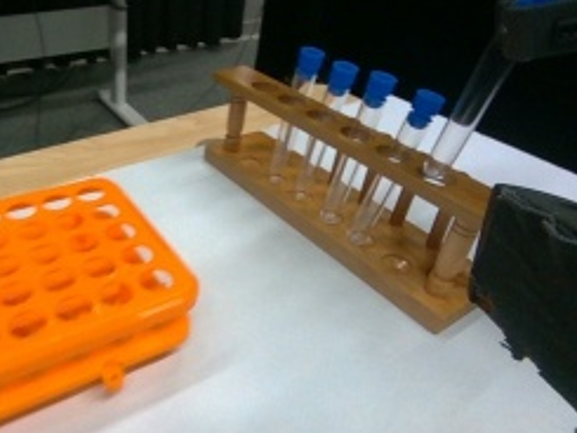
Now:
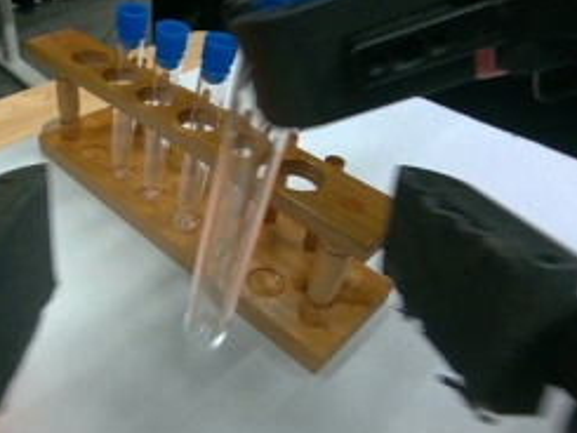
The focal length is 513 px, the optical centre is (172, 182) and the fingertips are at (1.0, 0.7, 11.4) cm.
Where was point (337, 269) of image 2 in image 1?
[464, 247]
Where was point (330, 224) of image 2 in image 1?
[464, 207]
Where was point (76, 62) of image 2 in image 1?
[255, 88]
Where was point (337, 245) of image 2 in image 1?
[467, 226]
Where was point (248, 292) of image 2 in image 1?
[382, 269]
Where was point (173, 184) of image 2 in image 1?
[318, 191]
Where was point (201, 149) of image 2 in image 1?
[361, 153]
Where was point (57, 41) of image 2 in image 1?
[237, 73]
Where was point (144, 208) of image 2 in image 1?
[295, 204]
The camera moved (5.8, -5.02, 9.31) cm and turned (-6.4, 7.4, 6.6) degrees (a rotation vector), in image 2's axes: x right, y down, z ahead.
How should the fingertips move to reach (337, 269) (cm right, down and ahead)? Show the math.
Same point in image 1: (464, 247)
Lens distortion: small
Corrected for the turn = (464, 247) rotated by (6.4, -7.4, -6.6) degrees = (383, 159)
Disparity in y = 159 − 269 = -110 px
Pixels from centre = 159 − 182 = -23 px
Depth = (focal length × move down − pixels from centre × move ahead) / disparity = (513 × (-5.02) − (-23) × 9.31) / (-110) = (-2575.26 − (-214.13)) / (-110) = -2361.13 / (-110) = 21.5 cm
Right of the camera = (x − centre x) × depth / focal length = (337 − 172) × 21.5 / 513 = 6.9 cm
Down from the camera = (y − centre y) × depth / focal length = (269 − 182) × 21.5 / 513 = 3.6 cm
From the fingertips = (right, down, depth) − fingertips = (6.9, 3.6, 21.5) − (1.0, 0.7, 11.4) = (5.9, 2.9, 10.1) cm
Between the fingers? no
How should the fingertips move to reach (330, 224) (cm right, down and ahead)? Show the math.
Same point in image 1: (464, 207)
Lens distortion: small
Corrected for the turn = (464, 207) rotated by (6.4, -7.4, -6.6) degrees = (381, 122)
Disparity in y = 122 − 224 = -102 px
Pixels from centre = 122 − 182 = -60 px
Depth = (focal length × move down − pixels from centre × move ahead) / disparity = (513 × (-5.02) − (-60) × 9.31) / (-102) = (-2575.26 − (-558.6)) / (-102) = -2016.66 / (-102) = 19.8 cm
Right of the camera = (x − centre x) × depth / focal length = (330 − 172) × 19.8 / 513 = 6.1 cm
Down from the camera = (y − centre y) × depth / focal length = (224 − 182) × 19.8 / 513 = 1.6 cm
From the fingertips = (right, down, depth) − fingertips = (6.1, 1.6, 19.8) − (1.0, 0.7, 11.4) = (5.1, 0.9, 8.4) cm
Between the fingers? no
